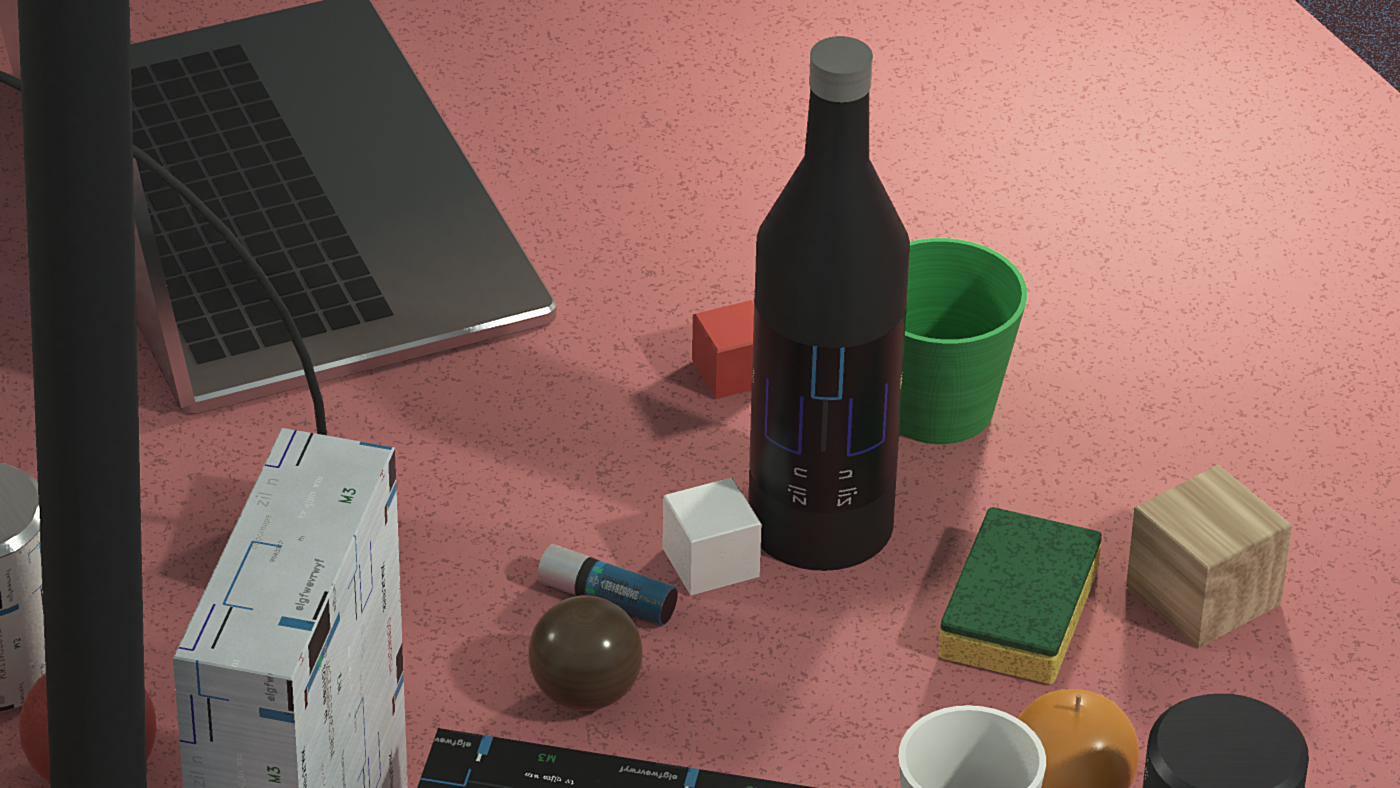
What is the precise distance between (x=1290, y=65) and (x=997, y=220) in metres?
0.233

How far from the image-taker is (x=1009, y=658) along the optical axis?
2.276 m

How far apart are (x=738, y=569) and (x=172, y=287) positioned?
1.232 ft

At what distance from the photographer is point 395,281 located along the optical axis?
2493 mm

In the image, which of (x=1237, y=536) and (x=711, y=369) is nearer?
(x=1237, y=536)

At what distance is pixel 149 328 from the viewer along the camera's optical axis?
242.9 cm

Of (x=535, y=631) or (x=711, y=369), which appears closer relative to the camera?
(x=535, y=631)

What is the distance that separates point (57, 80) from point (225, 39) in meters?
0.964

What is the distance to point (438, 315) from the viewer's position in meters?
2.472

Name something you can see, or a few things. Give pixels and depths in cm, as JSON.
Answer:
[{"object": "ball", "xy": [585, 653], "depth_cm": 222.4}]

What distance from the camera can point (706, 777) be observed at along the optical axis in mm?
2140

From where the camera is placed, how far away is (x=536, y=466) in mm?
2399

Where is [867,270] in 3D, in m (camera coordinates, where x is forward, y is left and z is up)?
(2.220, -0.082, 0.060)

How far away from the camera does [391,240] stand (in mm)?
2520

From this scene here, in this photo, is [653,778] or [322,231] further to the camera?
[322,231]

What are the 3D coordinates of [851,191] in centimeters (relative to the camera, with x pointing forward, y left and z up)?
(220.6, -7.3, 9.8)

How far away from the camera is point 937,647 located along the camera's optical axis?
2300mm

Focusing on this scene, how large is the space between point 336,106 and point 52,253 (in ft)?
2.832
